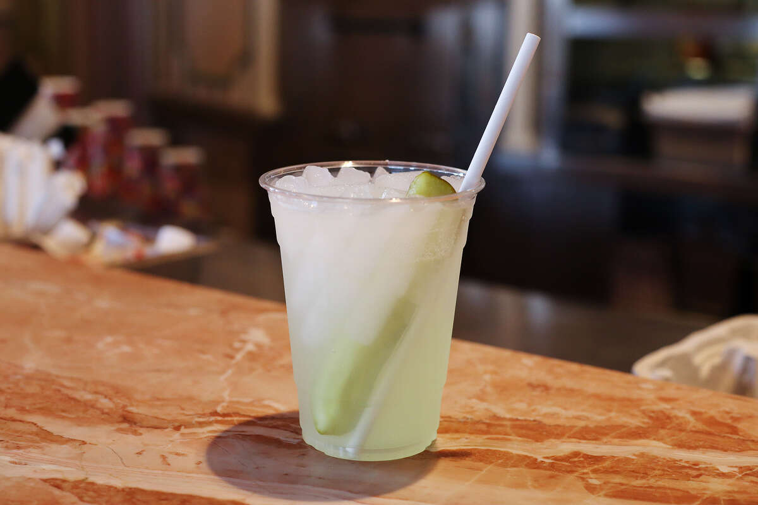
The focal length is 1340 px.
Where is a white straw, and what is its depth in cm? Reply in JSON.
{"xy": [465, 185], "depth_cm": 55.5}
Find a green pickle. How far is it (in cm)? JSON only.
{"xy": [370, 358], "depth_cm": 55.0}
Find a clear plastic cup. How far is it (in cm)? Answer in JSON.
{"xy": [371, 308], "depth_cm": 54.7}
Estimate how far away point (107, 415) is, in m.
0.62
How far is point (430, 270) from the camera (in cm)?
55.1
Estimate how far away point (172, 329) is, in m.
0.75
